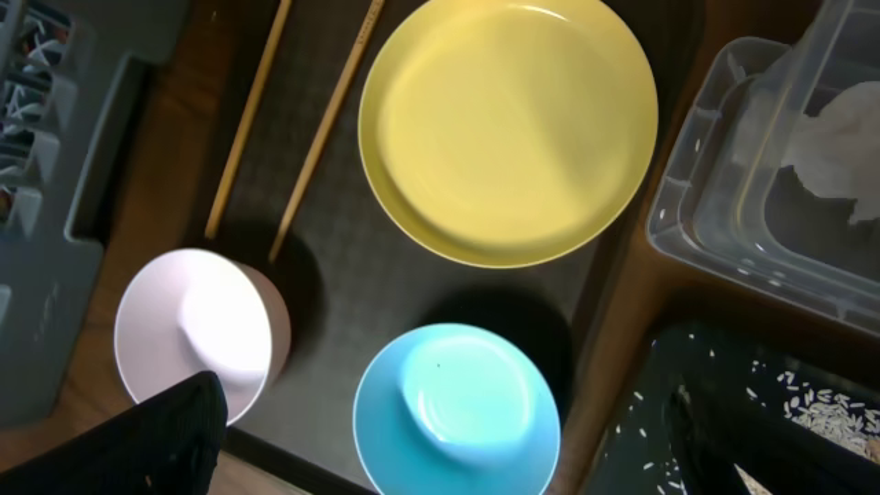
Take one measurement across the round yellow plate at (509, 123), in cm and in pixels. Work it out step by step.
Real size ≈ 18.6 cm
Opposite edges: (359, 134), (655, 134)
Size in the image = 655 − 359 = 296 px
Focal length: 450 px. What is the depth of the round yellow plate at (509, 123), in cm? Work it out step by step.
Distance from the camera = focal length × real size / size in the image = 450 × 18.6 / 296 = 28.3 cm
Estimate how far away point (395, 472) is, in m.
0.281
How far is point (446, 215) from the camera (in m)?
0.304
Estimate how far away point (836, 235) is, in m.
0.253
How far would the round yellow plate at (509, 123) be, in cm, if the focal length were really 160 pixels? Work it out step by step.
Distance from the camera = focal length × real size / size in the image = 160 × 18.6 / 296 = 10.1 cm
